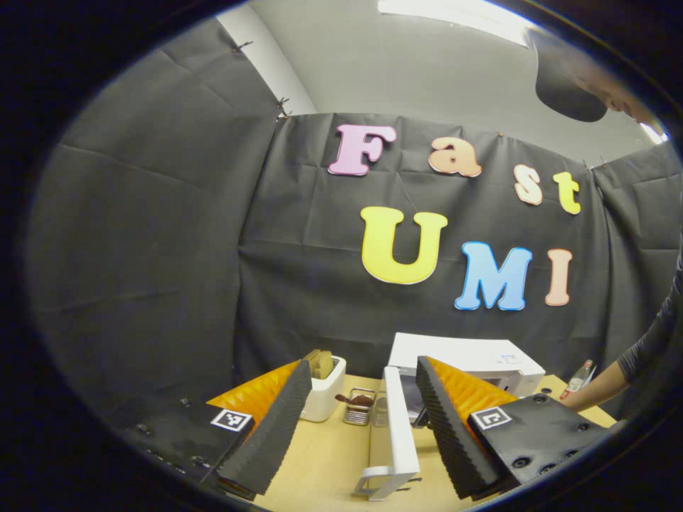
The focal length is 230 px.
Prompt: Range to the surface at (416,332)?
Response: approx. 821 millimetres

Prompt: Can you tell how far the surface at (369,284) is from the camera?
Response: approx. 861 millimetres

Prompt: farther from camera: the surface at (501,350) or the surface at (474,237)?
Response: the surface at (474,237)

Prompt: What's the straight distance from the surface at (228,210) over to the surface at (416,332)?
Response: approx. 933 millimetres

